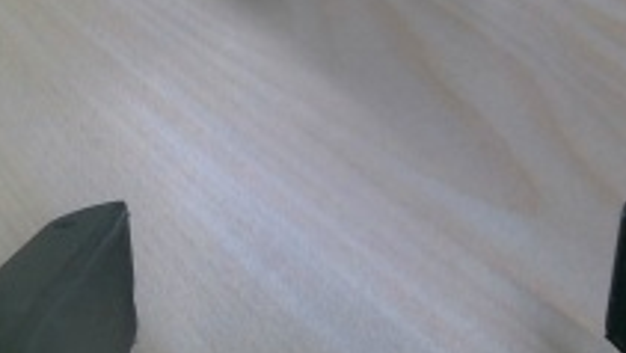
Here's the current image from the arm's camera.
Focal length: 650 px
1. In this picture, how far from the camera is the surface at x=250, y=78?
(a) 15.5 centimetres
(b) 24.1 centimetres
a
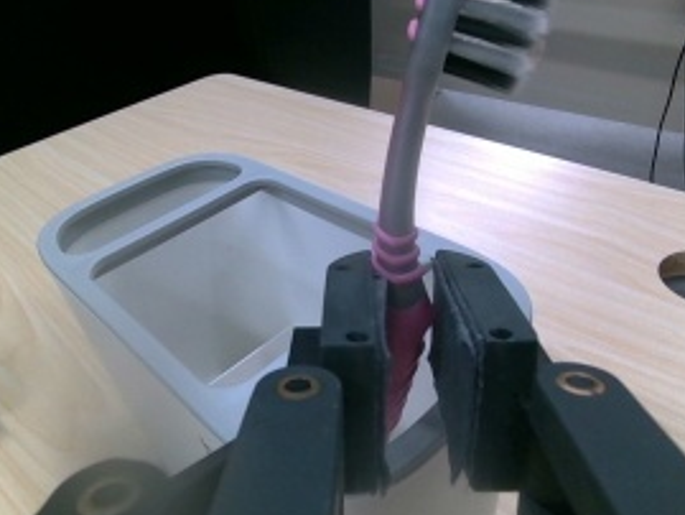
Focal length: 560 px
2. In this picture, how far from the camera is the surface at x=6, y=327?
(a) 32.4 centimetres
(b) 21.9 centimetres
a
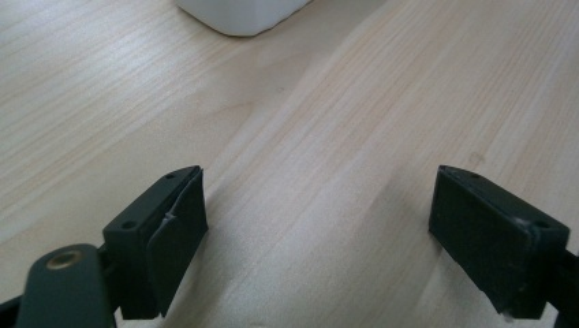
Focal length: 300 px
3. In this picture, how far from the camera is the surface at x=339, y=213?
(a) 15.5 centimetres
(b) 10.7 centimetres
b
